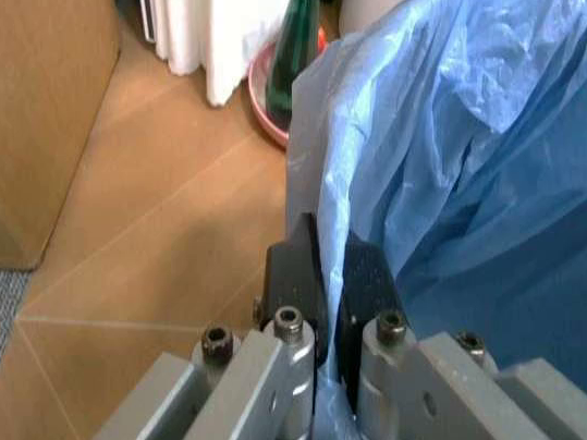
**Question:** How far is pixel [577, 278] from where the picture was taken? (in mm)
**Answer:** approx. 211 mm

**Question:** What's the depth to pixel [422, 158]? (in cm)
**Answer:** approx. 18 cm

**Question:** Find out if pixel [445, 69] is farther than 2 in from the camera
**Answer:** yes

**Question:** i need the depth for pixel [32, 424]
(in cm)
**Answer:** approx. 33 cm

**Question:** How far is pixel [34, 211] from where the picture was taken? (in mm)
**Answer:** approx. 382 mm

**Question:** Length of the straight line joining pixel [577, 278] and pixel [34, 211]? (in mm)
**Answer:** approx. 484 mm

